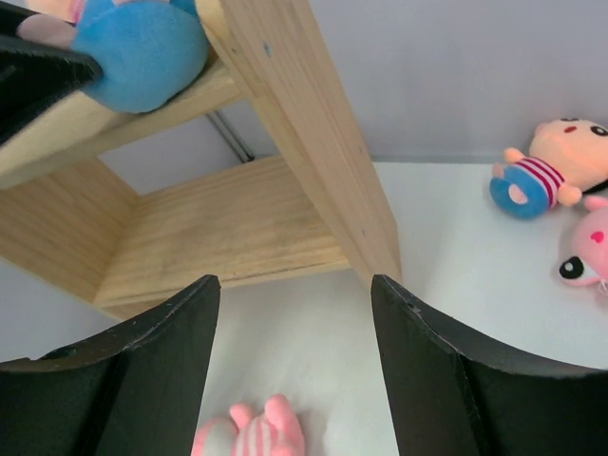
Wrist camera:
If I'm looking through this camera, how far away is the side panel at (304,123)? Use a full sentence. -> The estimated depth of the side panel at (304,123) from the camera is 0.280 m.
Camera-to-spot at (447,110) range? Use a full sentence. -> The distance between the lens and the spot at (447,110) is 0.613 m.
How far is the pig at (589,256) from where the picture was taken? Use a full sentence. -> Seen from the camera, the pig at (589,256) lies at a depth of 0.429 m.
